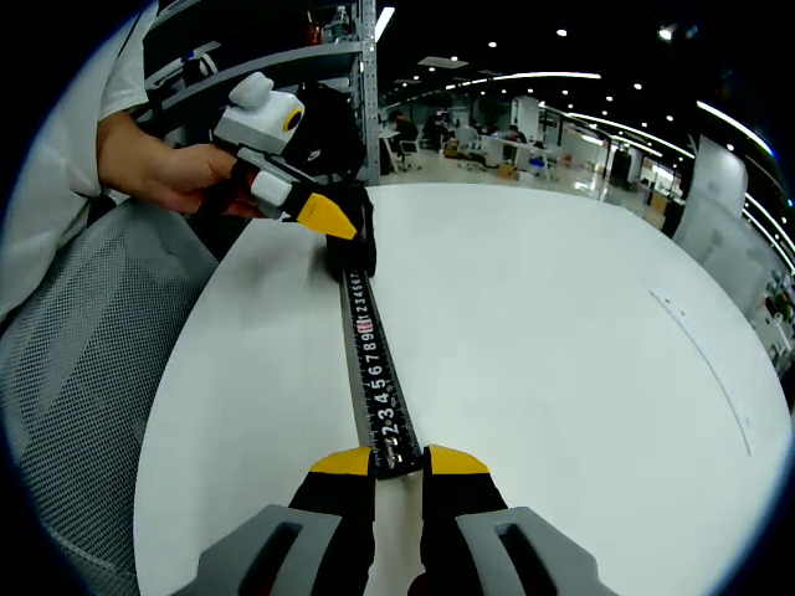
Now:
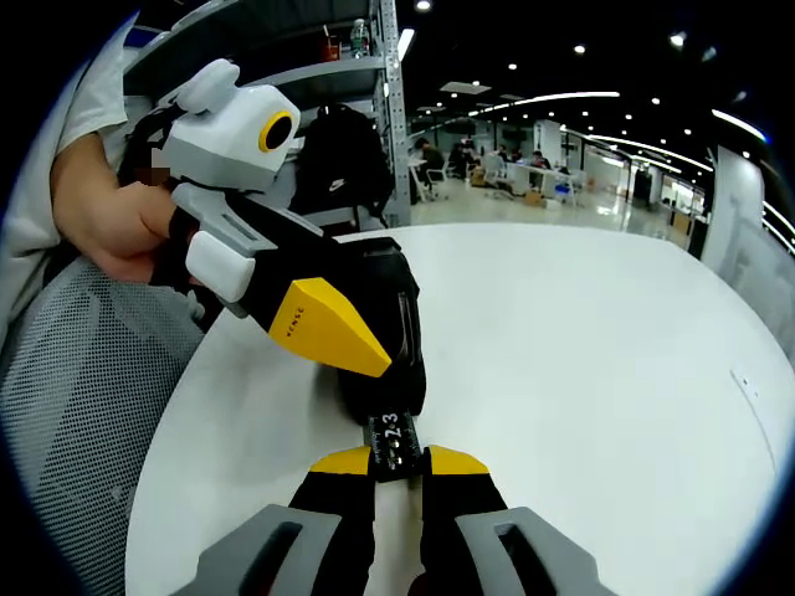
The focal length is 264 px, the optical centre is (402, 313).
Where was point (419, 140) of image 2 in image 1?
[393, 112]
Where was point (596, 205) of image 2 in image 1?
[573, 180]
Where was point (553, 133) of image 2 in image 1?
[531, 109]
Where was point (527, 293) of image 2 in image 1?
[461, 226]
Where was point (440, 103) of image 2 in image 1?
[417, 76]
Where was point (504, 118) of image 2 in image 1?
[482, 92]
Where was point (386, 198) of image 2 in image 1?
[359, 166]
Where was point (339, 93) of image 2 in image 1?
[317, 70]
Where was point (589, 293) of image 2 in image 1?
[514, 228]
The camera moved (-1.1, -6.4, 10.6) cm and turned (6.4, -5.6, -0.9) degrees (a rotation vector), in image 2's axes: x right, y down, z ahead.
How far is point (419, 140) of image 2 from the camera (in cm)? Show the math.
Same point in image 1: (393, 112)
Lens distortion: too large to triangulate
Estimated depth ≈ 463.1 cm
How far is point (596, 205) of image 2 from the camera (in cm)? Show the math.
Same point in image 1: (573, 180)
Lens distortion: too large to triangulate
Estimated depth ≈ 361.8 cm
